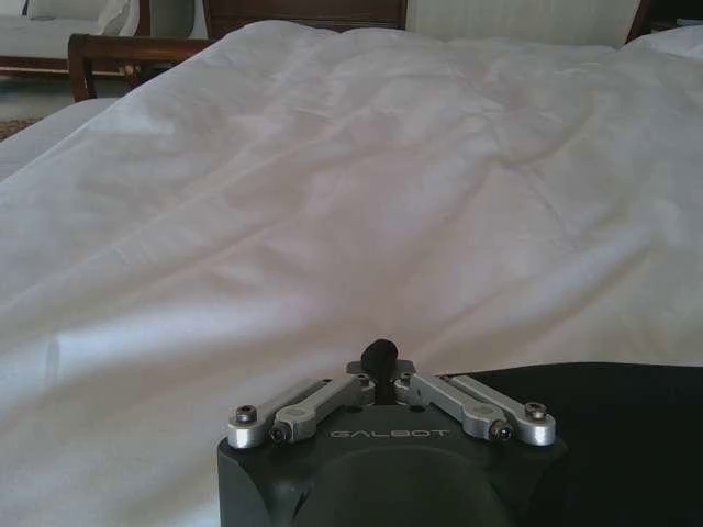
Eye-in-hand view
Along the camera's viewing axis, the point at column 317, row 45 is 93.5cm out.
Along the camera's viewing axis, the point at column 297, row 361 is 21.4cm out.
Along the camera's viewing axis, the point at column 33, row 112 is 240.8cm out.
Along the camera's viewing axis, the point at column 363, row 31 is 109.2cm out.
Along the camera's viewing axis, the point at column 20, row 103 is 252.4cm out.
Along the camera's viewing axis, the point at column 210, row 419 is 18.1cm out.
